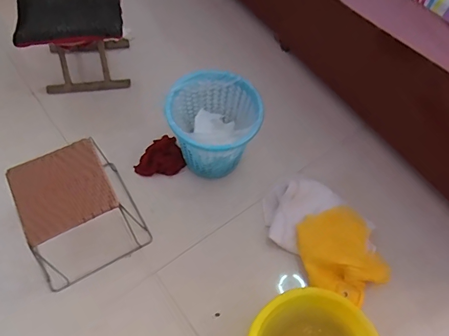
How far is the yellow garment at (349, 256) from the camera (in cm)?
115.3
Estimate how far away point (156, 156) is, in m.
1.31
